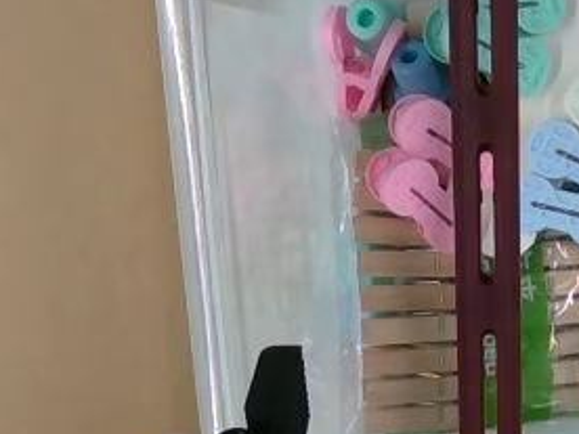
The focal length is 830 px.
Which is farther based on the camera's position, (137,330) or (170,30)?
(137,330)

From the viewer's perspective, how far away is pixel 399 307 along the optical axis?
37.3 centimetres

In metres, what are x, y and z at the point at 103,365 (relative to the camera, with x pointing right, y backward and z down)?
(-0.108, -0.504, 0.089)

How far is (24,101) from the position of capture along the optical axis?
493 mm

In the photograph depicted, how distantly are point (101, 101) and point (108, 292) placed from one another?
0.354 feet

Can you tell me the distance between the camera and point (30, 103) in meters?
0.492

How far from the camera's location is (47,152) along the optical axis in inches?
19.44

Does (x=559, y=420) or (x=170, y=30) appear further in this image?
(x=559, y=420)

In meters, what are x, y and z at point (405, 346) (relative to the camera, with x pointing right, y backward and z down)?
(0.054, -0.376, 0.060)

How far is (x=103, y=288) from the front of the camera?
49.7 centimetres

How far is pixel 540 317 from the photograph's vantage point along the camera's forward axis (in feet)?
1.226

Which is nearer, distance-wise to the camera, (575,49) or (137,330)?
(575,49)

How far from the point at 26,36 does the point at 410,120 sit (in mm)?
245

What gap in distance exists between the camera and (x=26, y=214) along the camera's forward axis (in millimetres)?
503

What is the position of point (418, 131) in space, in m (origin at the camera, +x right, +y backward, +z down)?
(0.054, -0.344, -0.036)

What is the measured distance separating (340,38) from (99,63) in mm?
163

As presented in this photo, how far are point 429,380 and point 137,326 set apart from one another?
0.633ft

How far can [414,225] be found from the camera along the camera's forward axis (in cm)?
36.3

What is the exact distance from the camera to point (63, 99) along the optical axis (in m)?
0.486

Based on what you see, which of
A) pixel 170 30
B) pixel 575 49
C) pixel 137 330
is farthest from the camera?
pixel 137 330

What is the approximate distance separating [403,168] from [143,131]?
18.4 centimetres

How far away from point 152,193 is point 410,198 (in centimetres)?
18.3

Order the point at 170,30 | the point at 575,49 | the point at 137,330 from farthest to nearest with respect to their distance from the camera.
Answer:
the point at 137,330 > the point at 575,49 > the point at 170,30
